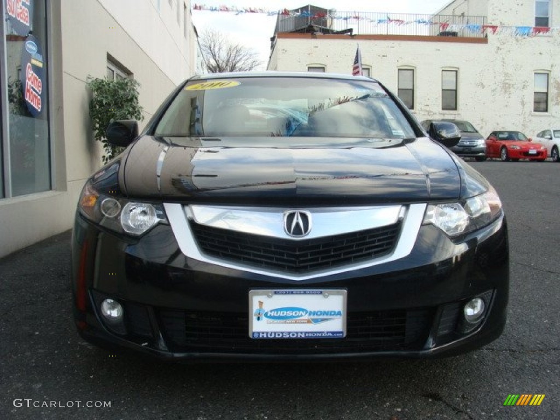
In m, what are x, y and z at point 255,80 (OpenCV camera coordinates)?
(-0.17, -0.87, 3.76)

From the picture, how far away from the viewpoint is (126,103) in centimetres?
737

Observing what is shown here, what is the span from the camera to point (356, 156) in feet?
8.52

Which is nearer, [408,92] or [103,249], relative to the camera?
[103,249]

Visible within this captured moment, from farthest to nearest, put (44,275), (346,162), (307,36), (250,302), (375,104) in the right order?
(307,36)
(44,275)
(375,104)
(346,162)
(250,302)

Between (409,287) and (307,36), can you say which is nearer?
(409,287)

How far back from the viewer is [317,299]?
2088 mm

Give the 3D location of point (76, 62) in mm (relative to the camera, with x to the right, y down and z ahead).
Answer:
(-2441, -1766, 6699)

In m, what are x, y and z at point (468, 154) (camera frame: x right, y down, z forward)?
(6.78, -1.99, 20.06)

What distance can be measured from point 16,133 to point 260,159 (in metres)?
3.96

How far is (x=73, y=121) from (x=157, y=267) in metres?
5.09

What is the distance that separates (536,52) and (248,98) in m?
26.4

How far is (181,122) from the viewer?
11.0 ft

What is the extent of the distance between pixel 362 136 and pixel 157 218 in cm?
147

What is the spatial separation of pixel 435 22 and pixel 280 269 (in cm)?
2811

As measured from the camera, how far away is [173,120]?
3398 millimetres

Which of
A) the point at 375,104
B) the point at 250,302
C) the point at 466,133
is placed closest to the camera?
the point at 250,302

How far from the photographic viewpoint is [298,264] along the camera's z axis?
2109 millimetres

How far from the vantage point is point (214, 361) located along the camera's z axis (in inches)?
85.1

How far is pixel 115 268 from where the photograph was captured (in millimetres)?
2174

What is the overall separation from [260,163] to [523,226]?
16.9 ft

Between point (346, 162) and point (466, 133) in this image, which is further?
point (466, 133)

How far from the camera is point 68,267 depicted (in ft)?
14.7
